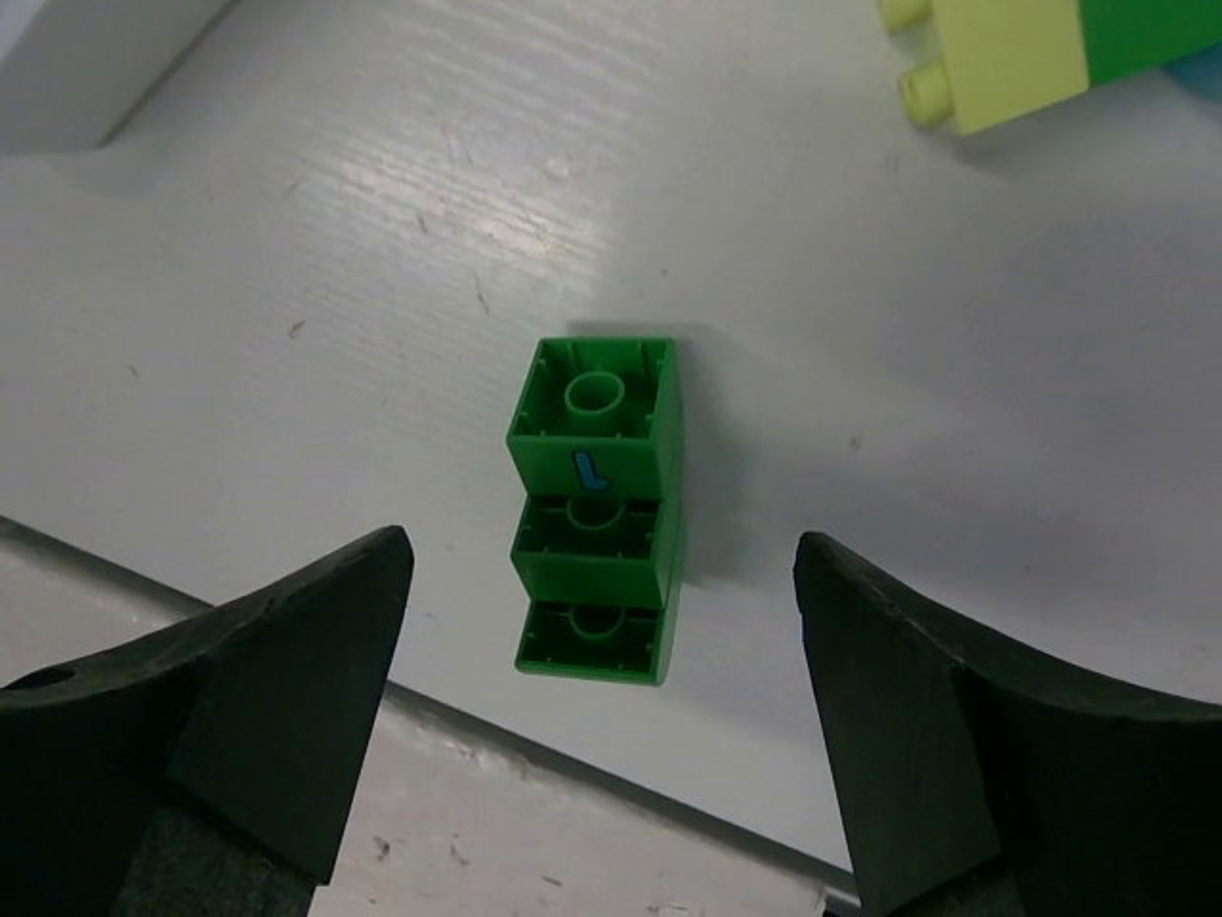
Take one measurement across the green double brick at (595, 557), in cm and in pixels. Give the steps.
True span ≈ 7.5 cm
Opposite edges: (595, 339), (595, 677)
Apparent span = 677 − 339 = 338 px
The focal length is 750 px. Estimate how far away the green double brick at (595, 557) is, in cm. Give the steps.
Depth = focal length × true span / apparent span = 750 × 7.5 / 338 = 16.6 cm
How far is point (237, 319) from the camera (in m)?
0.20
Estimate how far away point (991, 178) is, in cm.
15.0
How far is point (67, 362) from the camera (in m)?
0.22
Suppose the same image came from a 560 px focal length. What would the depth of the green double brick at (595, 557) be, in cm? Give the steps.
Depth = focal length × true span / apparent span = 560 × 7.5 / 338 = 12.4 cm
